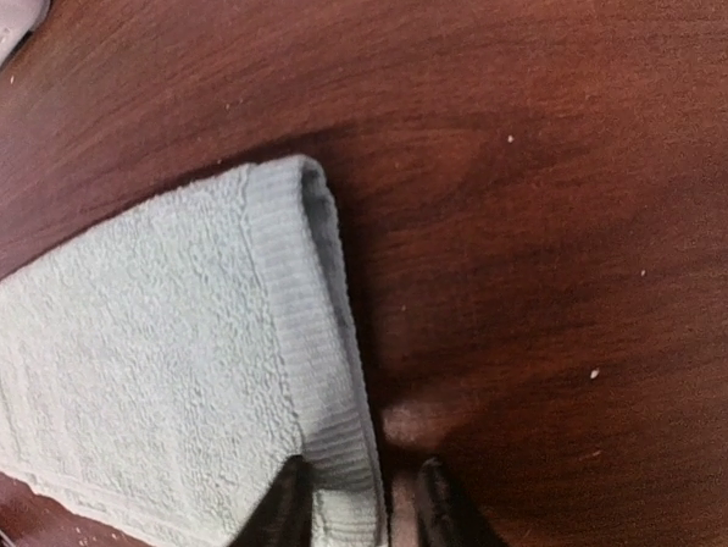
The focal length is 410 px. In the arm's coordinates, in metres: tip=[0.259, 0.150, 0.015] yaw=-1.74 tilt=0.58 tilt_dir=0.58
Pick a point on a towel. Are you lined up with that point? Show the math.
Towel: at (146, 370)
Spot straight below the gripper: (364, 473)
Error right in the image ≈ -0.076 m
Error up in the image ≈ 0.016 m
Image right, in the arm's axes = (cos(yaw), sin(yaw)) = (cos(-1.74), sin(-1.74)) = (-0.168, -0.986)
Image up, in the arm's axes = (-sin(yaw), cos(yaw)) = (0.986, -0.168)
Move = error right × image right + error up × image up = -0.076 × (-0.168, -0.986) + 0.016 × (0.986, -0.168) = (0.029, 0.072) m
Target = tip + move = (0.259, 0.150) + (0.029, 0.072) = (0.288, 0.222) m
Distance to move = √(0.029² + 0.072²) = 0.078 m
Lined up (within 0.02 m)? 0.078 ≥ 0.02, so no
